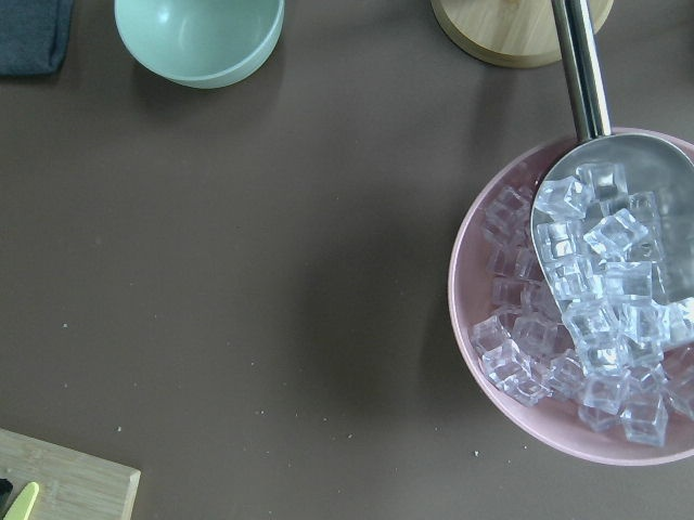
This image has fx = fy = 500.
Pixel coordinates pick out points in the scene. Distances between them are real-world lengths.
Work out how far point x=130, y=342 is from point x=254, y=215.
about 0.150 m

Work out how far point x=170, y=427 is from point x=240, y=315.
about 0.107 m

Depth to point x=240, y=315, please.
about 0.415 m

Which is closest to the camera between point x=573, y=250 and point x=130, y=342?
point x=573, y=250

